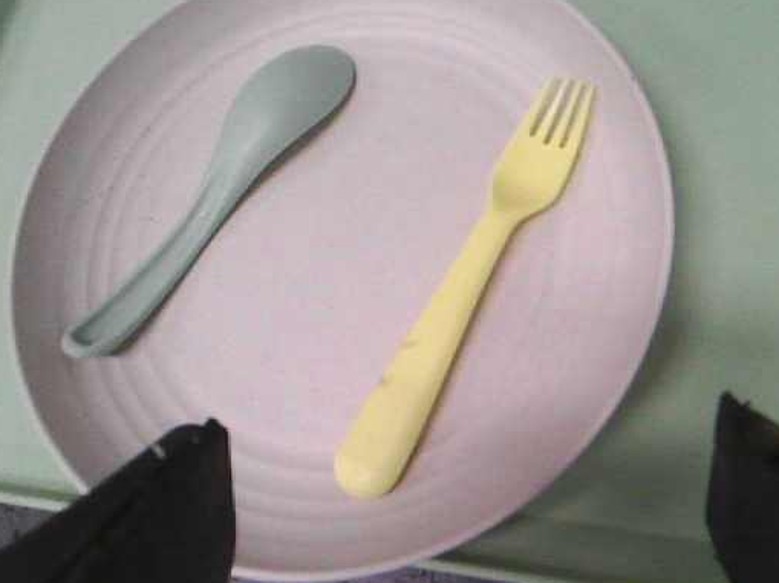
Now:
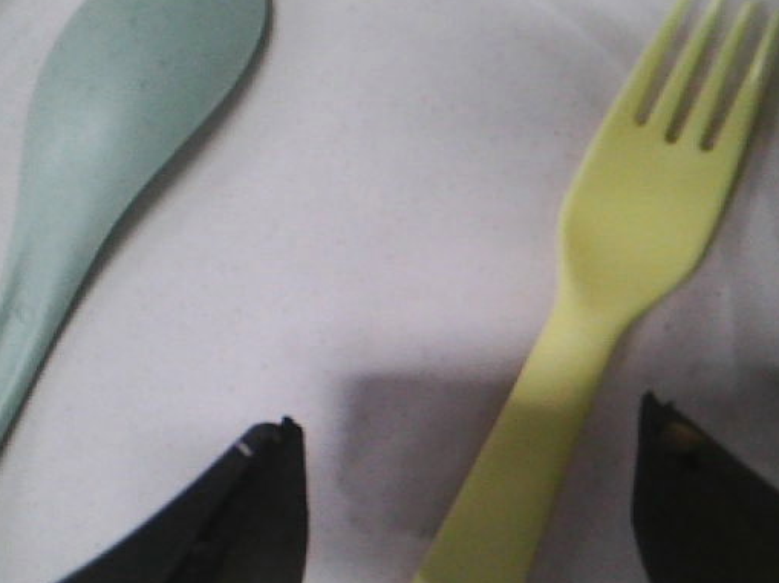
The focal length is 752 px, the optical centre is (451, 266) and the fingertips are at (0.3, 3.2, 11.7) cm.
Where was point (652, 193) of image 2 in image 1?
[535, 163]
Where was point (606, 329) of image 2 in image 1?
[509, 220]
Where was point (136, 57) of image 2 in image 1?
[290, 87]
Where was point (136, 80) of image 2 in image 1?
[288, 97]
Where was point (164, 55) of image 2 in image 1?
[303, 87]
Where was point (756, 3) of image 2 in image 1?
[583, 82]
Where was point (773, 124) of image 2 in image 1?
[592, 137]
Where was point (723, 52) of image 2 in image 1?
[569, 103]
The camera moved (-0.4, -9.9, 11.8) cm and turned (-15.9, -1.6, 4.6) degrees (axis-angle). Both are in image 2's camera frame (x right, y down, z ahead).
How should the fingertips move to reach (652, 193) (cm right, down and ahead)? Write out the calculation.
In image 1: (535, 163)
Lens distortion: small
With the camera's turn undone = (535, 163) rotated by (15.9, 1.6, -4.6) degrees = (546, -73)
Disparity in y = -73 - 193 = -266 px
Pixels from centre = -73 - 266 = -339 px
Depth = (focal length × move down - pixels from centre × move ahead) / disparity = (752 × (-9.9) - (-339) × 11.8) / (-266) = (-7444.8 - (-4000.2)) / (-266) = -3444.6 / (-266) = 12.9 cm
Right of the camera = (x - centre x) × depth / focal length = (652 - 451) × 12.9 / 752 = 3.4 cm
Down from the camera = (y - centre y) × depth / focal length = (193 - 266) × 12.9 / 752 = -1.3 cm
From the fingertips = (right, down, depth) - fingertips = (3.4, -1.3, 12.9) - (0.3, 3.2, 11.7) = (3.1, -4.5, 1.2) cm
Is that point where the fingertips would close? no
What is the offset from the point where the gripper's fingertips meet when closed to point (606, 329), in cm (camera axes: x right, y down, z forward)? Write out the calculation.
In image 1: (509, 220)
Lens distortion: small
With the camera's turn undone = (509, 220) rotated by (15.9, 1.6, -4.6) degrees = (521, -5)
Disparity in y = -5 - 329 = -334 px
Pixels from centre = -5 - 266 = -271 px
Depth = (focal length × move down - pixels from centre × move ahead) / disparity = (752 × (-9.9) - (-271) × 11.8) / (-334) = (-7444.8 - (-3197.8)) / (-334) = -4247 / (-334) = 12.7 cm
Right of the camera = (x - centre x) × depth / focal length = (606 - 451) × 12.7 / 752 = 2.6 cm
Down from the camera = (y - centre y) × depth / focal length = (329 - 266) × 12.7 / 752 = 1.1 cm
From the fingertips = (right, down, depth) - fingertips = (2.6, 1.1, 12.7) - (0.3, 3.2, 11.7) = (2.3, -2.1, 1.0) cm
Is that point where the fingertips would close? no
